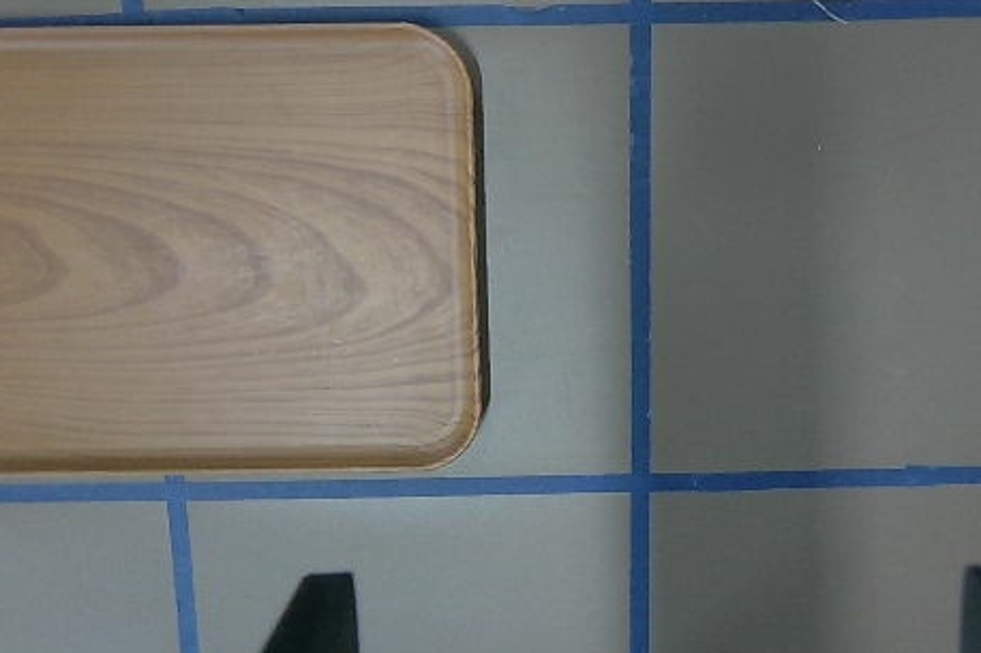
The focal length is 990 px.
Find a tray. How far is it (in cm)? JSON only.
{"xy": [180, 247], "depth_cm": 49.3}
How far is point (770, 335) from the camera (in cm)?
50.6
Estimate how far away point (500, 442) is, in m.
0.515
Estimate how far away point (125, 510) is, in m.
0.518
